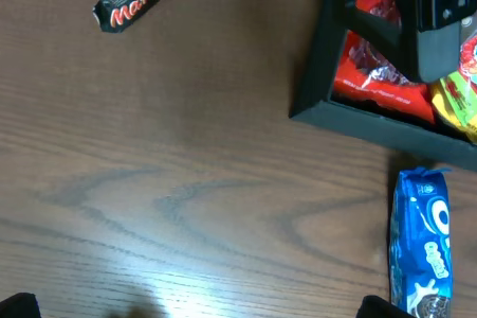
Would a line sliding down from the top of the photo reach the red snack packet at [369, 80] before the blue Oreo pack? yes
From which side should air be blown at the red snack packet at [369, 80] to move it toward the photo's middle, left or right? right
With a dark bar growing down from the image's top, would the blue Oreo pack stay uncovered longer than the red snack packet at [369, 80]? yes
